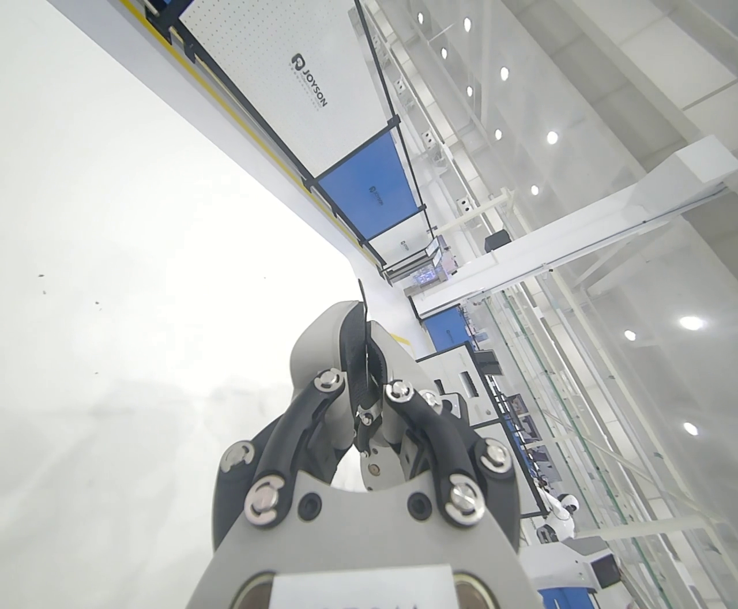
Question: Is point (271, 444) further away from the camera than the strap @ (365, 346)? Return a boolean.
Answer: False

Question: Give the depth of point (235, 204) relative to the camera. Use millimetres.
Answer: 364 millimetres.

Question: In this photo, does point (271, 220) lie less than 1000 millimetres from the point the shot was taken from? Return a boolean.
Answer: True

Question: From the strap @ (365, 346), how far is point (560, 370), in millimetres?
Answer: 5555 millimetres.

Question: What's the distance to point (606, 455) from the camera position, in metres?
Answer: 4.089 metres.

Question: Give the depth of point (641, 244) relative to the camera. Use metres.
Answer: 2.969 metres.

